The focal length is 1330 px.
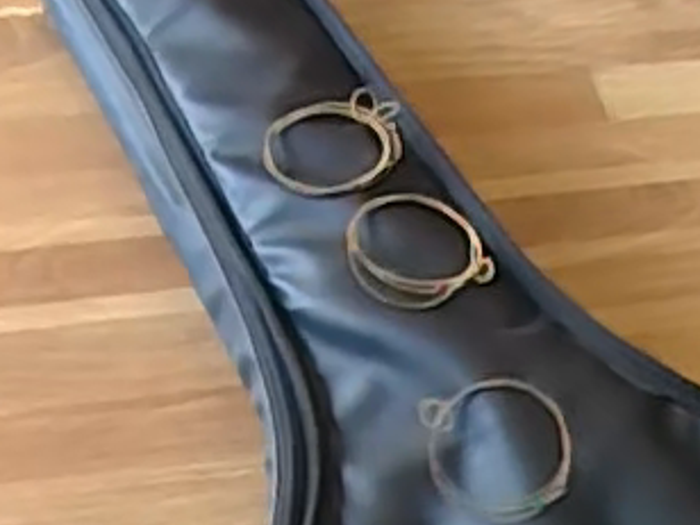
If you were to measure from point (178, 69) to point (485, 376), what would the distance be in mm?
254

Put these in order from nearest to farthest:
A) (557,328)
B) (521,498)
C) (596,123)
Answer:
1. (521,498)
2. (557,328)
3. (596,123)

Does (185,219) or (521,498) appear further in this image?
(185,219)

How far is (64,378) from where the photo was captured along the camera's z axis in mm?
692

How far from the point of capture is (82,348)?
704 millimetres

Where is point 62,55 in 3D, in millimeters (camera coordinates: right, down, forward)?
(-181, -130, 839)

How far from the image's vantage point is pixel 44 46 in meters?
0.842

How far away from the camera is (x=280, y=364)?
601 mm

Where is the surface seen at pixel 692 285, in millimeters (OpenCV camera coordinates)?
(194, 13, 758)

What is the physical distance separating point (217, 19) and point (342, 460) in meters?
0.271

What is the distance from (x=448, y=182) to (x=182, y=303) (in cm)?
16.9

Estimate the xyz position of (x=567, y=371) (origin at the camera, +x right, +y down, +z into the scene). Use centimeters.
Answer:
(9.2, 4.6, 56.6)

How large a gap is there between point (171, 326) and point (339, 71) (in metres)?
0.163

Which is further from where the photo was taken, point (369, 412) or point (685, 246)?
point (685, 246)

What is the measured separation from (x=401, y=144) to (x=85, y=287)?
7.77 inches

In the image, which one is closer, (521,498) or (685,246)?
(521,498)

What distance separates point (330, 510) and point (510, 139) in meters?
0.341

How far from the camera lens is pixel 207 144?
2.187 ft

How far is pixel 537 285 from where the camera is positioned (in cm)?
60.1

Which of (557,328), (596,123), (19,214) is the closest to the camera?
(557,328)

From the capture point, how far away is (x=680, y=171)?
809 mm

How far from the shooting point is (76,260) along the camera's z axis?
28.91 inches

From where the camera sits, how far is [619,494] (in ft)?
1.729
